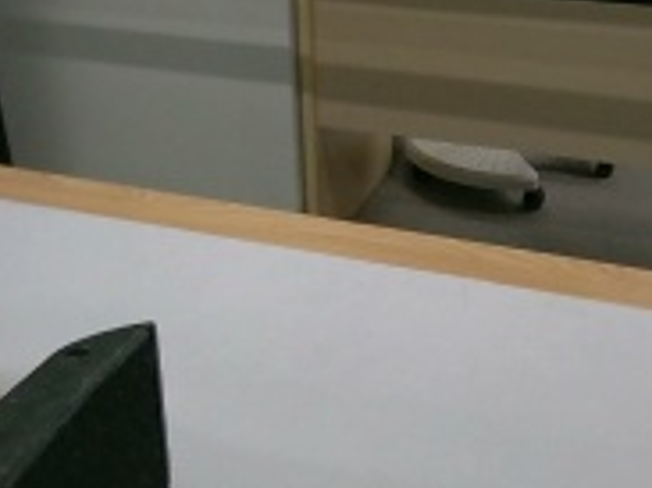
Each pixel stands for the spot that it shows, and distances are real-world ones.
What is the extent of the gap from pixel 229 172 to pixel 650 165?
867 millimetres

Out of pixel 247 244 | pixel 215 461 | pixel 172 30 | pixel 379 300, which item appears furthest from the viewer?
pixel 172 30

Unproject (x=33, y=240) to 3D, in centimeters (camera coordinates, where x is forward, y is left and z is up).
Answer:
(55.9, 20.1, 0.1)

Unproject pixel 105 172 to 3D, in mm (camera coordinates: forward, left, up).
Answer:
(1818, 492, 156)

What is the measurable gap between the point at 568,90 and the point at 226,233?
101.4cm

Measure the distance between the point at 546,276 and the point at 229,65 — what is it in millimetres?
1188

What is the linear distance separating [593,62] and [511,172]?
0.595m

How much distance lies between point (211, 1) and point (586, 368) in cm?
132.4

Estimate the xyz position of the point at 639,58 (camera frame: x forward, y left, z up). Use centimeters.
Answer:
(135.4, -55.6, 32.7)

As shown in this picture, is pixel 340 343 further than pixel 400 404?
Yes

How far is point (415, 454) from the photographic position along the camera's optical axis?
354mm

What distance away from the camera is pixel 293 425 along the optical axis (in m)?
0.375

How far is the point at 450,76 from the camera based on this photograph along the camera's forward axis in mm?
1500

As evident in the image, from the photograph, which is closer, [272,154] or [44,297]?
[44,297]

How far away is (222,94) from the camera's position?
1.644m

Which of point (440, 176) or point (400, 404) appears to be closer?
point (400, 404)

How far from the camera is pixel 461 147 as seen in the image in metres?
2.063

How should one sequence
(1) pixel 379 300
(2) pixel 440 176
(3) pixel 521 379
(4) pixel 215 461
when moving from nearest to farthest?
(4) pixel 215 461 → (3) pixel 521 379 → (1) pixel 379 300 → (2) pixel 440 176

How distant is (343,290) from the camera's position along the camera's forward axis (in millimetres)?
490

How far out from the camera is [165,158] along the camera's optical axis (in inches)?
69.06

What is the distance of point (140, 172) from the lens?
5.869 feet

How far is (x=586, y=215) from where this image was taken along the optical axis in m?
1.919

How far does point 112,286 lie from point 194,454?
173 mm
